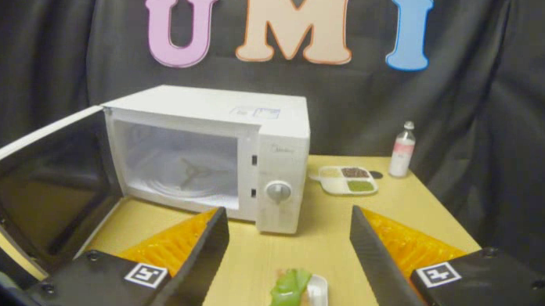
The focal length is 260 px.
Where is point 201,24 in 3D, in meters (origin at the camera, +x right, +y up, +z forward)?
(-0.246, 0.466, 0.702)

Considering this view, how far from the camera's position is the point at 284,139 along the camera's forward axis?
38.7 cm

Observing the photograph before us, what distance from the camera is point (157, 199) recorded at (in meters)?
0.53

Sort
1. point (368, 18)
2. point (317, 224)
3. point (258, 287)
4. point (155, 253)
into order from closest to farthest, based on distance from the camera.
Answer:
point (155, 253) < point (258, 287) < point (317, 224) < point (368, 18)

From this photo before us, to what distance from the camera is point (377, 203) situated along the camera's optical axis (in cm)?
61.3

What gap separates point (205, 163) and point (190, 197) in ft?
0.51

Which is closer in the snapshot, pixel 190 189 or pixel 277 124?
pixel 277 124

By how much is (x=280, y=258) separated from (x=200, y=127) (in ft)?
1.01

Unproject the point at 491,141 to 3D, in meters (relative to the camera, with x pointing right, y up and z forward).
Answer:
(0.845, -0.001, 0.706)

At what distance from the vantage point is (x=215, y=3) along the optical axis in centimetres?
67.1

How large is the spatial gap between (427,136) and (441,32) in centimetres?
44.4

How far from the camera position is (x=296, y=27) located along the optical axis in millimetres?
688

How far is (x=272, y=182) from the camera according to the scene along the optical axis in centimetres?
42.2

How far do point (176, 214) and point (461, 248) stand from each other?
640 millimetres

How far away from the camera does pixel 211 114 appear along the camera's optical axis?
0.44m

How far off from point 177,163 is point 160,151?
0.06 metres

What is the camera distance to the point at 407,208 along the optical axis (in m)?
0.58

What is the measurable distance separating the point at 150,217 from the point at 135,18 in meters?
0.77

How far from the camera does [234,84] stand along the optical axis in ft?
2.61

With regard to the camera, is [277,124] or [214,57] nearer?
[277,124]

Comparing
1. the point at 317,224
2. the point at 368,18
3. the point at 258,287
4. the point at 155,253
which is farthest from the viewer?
the point at 368,18

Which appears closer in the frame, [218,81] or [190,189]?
[190,189]

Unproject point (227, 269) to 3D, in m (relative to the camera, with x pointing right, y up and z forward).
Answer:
(-0.082, -0.240, 0.401)
